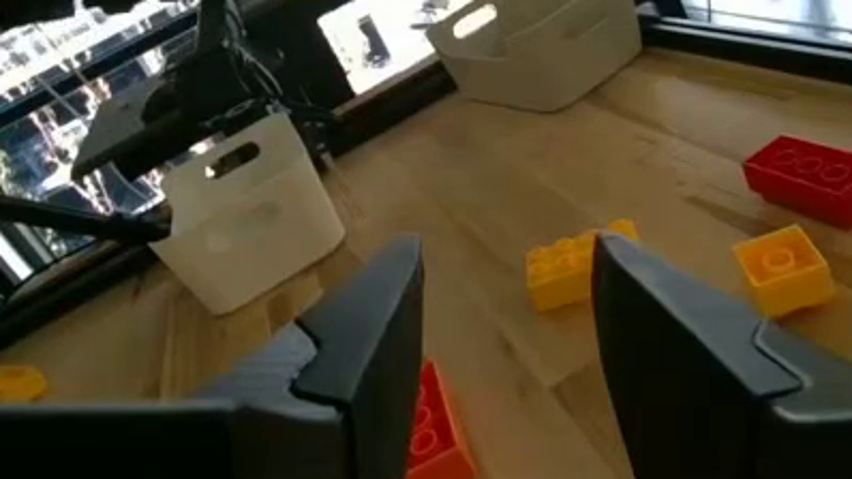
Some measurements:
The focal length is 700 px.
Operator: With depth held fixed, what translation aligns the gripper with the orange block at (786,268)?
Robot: right: 13.6 centimetres, down: 10.2 centimetres
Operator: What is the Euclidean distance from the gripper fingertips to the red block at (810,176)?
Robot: 29.4 centimetres
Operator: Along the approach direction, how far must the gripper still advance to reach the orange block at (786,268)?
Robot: 16.9 centimetres
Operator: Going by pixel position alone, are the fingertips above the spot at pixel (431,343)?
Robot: yes
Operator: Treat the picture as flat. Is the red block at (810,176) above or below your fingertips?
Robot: above
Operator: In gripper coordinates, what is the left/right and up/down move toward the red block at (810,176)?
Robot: right: 17.0 centimetres, down: 8.2 centimetres
